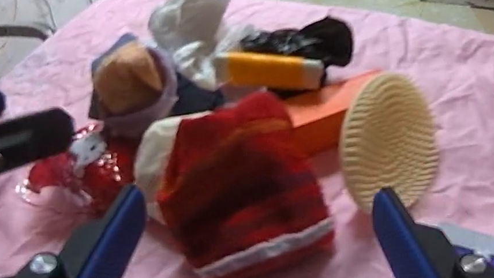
(1) Does dragging the orange box at <322, 111> rightward take it away from the middle of the image? Format: JSON
Solution: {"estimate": "yes"}
(2) Discarding the one that sits lower in the picture, which of the yellow tube or the red knit hat is kept? Format: JSON
Solution: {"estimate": "the yellow tube"}
(3) Sliding a ruler held flat across the picture from its top edge downward, which of the yellow tube or the red knit hat does the ruler reach first? Format: JSON
Solution: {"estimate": "the yellow tube"}
(4) Which side edge, left or right, could the orange box at <322, 111> reach only after the longer sideways trip? Format: JSON
Solution: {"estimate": "left"}
